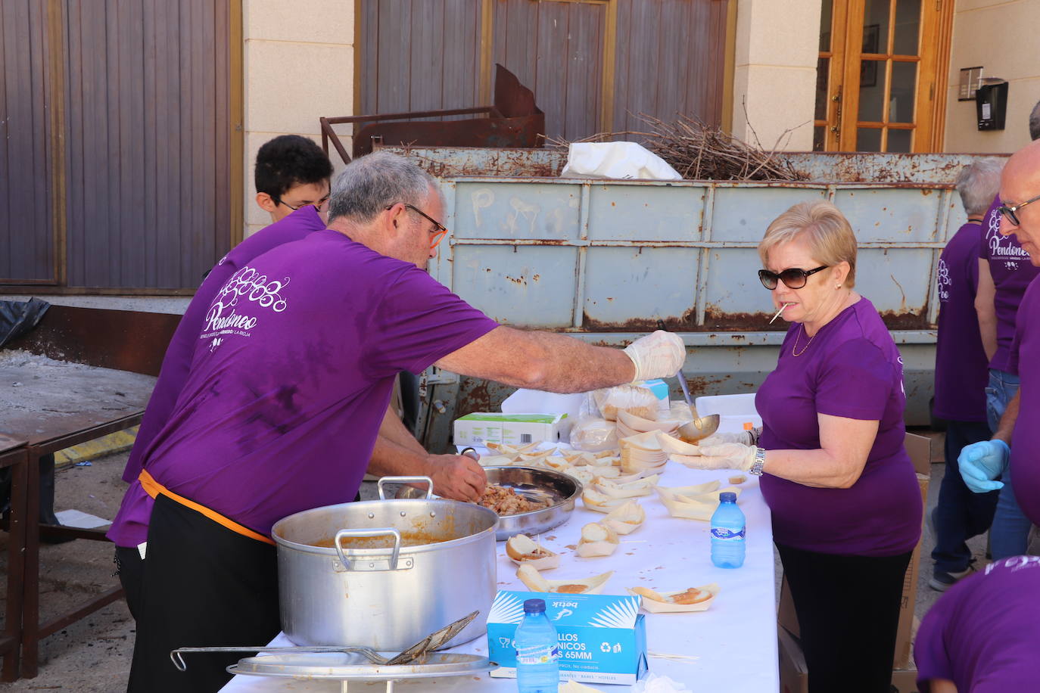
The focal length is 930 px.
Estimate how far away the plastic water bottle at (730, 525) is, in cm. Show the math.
Edge pixels: (727, 491), (727, 569)
Physical size: about 19.2 cm
Size in the image = 569 - 491 = 78 px
Depth = focal length * physical size / size in the image = 930 * 19.2 / 78 = 228.9 cm
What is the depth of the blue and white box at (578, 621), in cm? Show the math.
Edge pixels: (487, 634), (645, 640)
Physical size: about 29.2 cm
Size in the image = sqrt((645 - 487)^2 + (640 - 634)^2) = 158 px
Depth = focal length * physical size / size in the image = 930 * 29.2 / 158 = 171.9 cm
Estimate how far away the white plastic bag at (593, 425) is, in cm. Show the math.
Edge pixels: (599, 390), (599, 451)
Physical size: about 24.0 cm
Size in the image = 451 - 390 = 61 px
Depth = focal length * physical size / size in the image = 930 * 24.0 / 61 = 365.9 cm
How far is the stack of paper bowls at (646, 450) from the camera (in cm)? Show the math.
Edge pixels: (619, 454), (667, 454)
Physical size: about 16.5 cm
Size in the image = 667 - 619 = 48 px
Depth = focal length * physical size / size in the image = 930 * 16.5 / 48 = 319.7 cm
